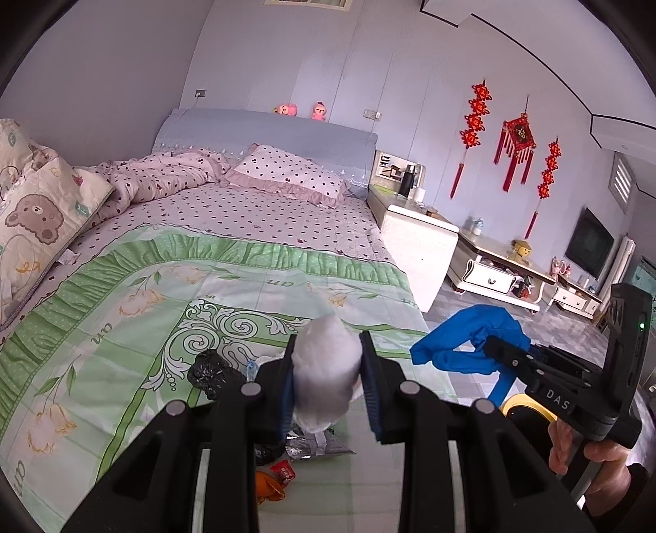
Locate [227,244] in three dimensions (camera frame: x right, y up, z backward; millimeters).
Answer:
(-323, 112, -764)

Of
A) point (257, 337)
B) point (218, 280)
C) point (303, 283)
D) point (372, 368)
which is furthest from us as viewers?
point (303, 283)

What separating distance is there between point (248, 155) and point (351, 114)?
1.027 meters

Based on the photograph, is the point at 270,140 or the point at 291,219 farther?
the point at 270,140

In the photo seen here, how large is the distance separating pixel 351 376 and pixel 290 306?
0.474 m

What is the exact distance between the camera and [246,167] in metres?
1.496

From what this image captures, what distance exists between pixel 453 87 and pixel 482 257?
1682 millimetres

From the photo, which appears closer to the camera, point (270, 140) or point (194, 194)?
point (194, 194)

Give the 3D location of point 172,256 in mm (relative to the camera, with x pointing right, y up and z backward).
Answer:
(-450, 69, -630)

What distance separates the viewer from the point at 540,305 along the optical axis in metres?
2.393

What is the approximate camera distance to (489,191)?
2170 millimetres

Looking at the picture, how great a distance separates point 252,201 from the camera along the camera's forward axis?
4.288 feet

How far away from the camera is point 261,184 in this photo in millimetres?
1496

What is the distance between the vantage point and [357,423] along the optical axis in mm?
332

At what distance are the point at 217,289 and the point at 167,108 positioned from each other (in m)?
2.381

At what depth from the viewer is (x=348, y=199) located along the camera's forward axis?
181.2 centimetres

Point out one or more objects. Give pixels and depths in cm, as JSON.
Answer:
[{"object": "silvery wrapper", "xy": [317, 442], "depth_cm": 25.9}, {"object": "orange scrap", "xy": [269, 485], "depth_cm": 20.5}, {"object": "crumpled black plastic bag", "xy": [211, 371], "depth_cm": 30.8}, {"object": "big bed", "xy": [230, 295], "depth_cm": 54.3}, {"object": "small red wrapper", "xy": [283, 471], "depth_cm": 22.7}]

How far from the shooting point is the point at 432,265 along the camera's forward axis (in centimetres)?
133.6
